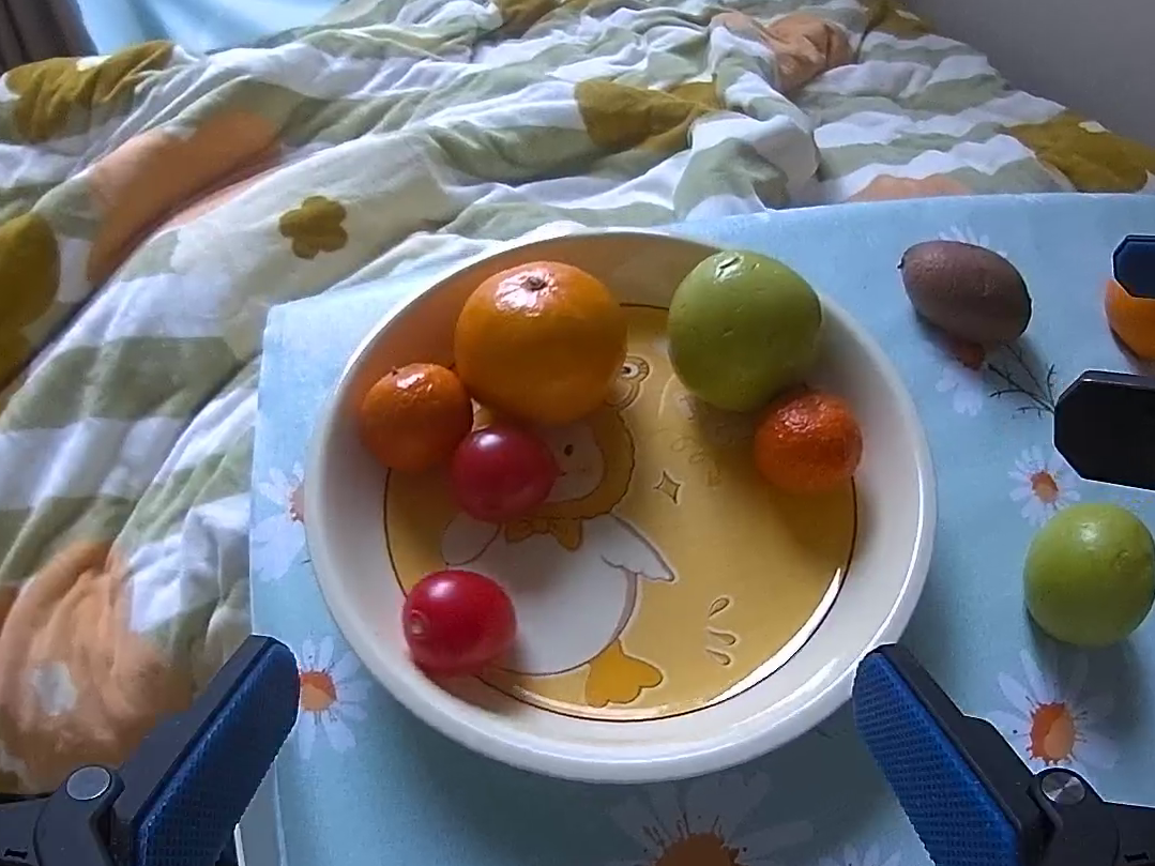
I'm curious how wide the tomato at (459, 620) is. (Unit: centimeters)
3.1
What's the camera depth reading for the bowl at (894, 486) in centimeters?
19.5
